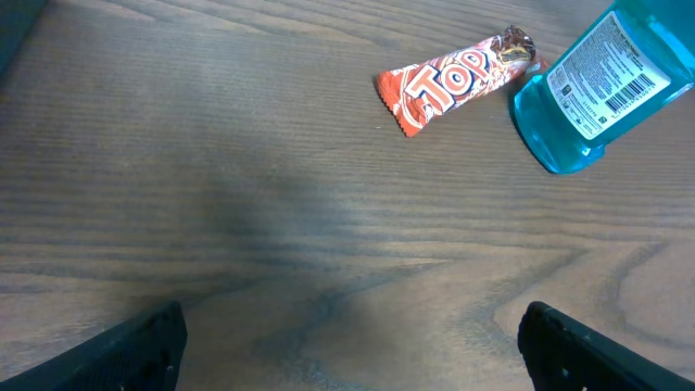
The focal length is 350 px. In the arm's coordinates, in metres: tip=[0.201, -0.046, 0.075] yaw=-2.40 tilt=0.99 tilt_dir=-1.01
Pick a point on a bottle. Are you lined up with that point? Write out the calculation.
Bottle: at (623, 71)
Going straight down, the gripper lands at: (299, 351)
Offset right in the image ≈ 0.169 m
Offset up in the image ≈ 0.149 m
Image right, in the arm's axes = (cos(yaw), sin(yaw)) = (cos(-2.40), sin(-2.40)) = (-0.737, -0.675)
Image up, in the arm's axes = (-sin(yaw), cos(yaw)) = (0.675, -0.737)
Move = offset right × image right + offset up × image up = 0.169 × (-0.737, -0.675) + 0.149 × (0.675, -0.737) = (-0.024, -0.224) m
Goal = tip + move = (0.201, -0.046) + (-0.024, -0.224) = (0.177, -0.270) m
Distance to move = √((-0.024)² + (-0.224)²) = 0.225 m
Lined up (within 0.02 m)? 0.225 ≥ 0.02, so no
